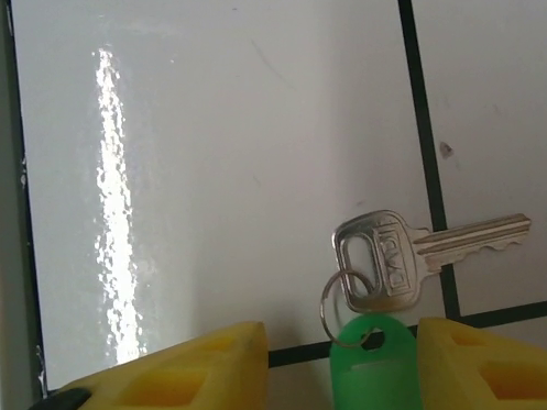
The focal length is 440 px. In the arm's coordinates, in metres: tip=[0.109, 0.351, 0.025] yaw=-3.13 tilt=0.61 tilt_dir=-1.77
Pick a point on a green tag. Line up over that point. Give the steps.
Green tag: pixel (376, 381)
Where the gripper would land: (333, 330)
Error right in the picture ≈ 0.010 m
Error up in the picture ≈ -0.012 m
Picture right, in the arm's axes = (cos(yaw), sin(yaw)) = (cos(-3.13), sin(-3.13)) = (-1.000, -0.012)
Picture up, in the arm's axes = (-sin(yaw), cos(yaw)) = (0.012, -1.000)
Move = error right · picture right + error up · picture up = 0.010 · (-1.000, -0.012) + (-0.012) · (0.012, -1.000) = (-0.010, 0.012) m
New position = tip + move = (0.109, 0.351) + (-0.010, 0.012) = (0.099, 0.363) m
Distance to move = √((-0.010)² + 0.012²) = 0.016 m
Lined up already (within 0.02 m)? 0.016 < 0.02, so yes
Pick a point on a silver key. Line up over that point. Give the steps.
Silver key: pixel (420, 255)
Where the gripper would land: (333, 330)
Error right in the picture ≈ 0.023 m
Error up in the picture ≈ 0.018 m
Picture right, in the arm's axes = (cos(yaw), sin(yaw)) = (cos(-3.13), sin(-3.13)) = (-1.000, -0.012)
Picture up, in the arm's axes = (-sin(yaw), cos(yaw)) = (0.012, -1.000)
Move = error right · picture right + error up · picture up = 0.023 · (-1.000, -0.012) + 0.018 · (0.012, -1.000) = (-0.023, -0.018) m
New position = tip + move = (0.109, 0.351) + (-0.023, -0.018) = (0.086, 0.333) m
Distance to move = √((-0.023)² + (-0.018)²) = 0.029 m
Lined up already (within 0.02 m)? 0.029 ≥ 0.02, so no
